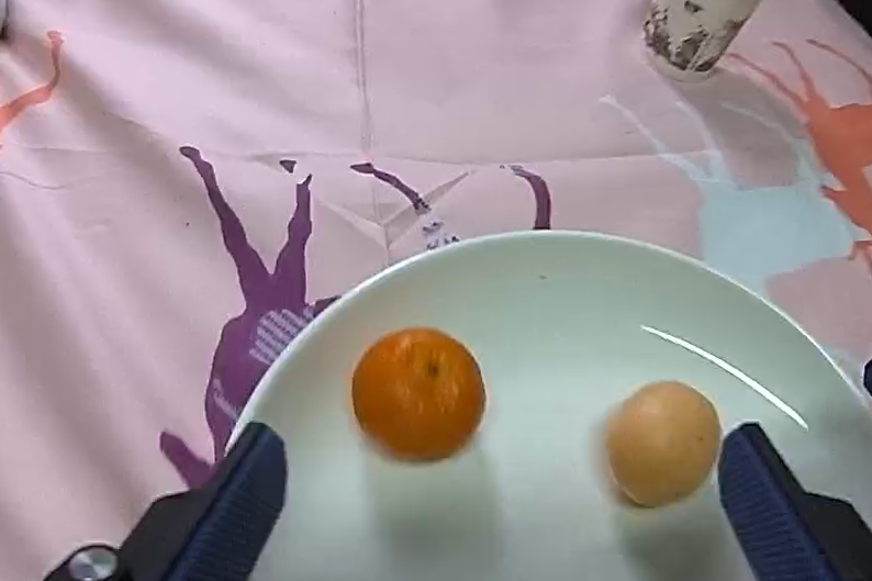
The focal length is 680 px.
**Question:** Suppose you tipped the photo onto its side so its top edge faced right. Which of the orange located at (418,393) or the patterned paper cup would sit nearer the left edge?
**Answer:** The orange.

**Question:** If you faced the camera, which of your ears, right or left, would be nearer to the patterned paper cup?
**Answer:** Left.

**Question:** Shifting the patterned paper cup which way, right or left in the camera view, would widen the horizontal gap between it and the orange located at (418,393)?
**Answer:** Right.

**Question:** Starting a slow upward pan at the bottom of the picture, which would a viewer see before the other: the orange located at (418,393) or the patterned paper cup?
**Answer:** The orange.

**Question:** Sweeping sideways from the photo's centre, which direction gets you to the edge without ever passing the yellow-brown pear, right or left?
**Answer:** Left.

**Question:** Of the two ends of the x-interval covering the yellow-brown pear and the orange located at (418,393), which, right or left, is set by the yellow-brown pear?
**Answer:** Right.

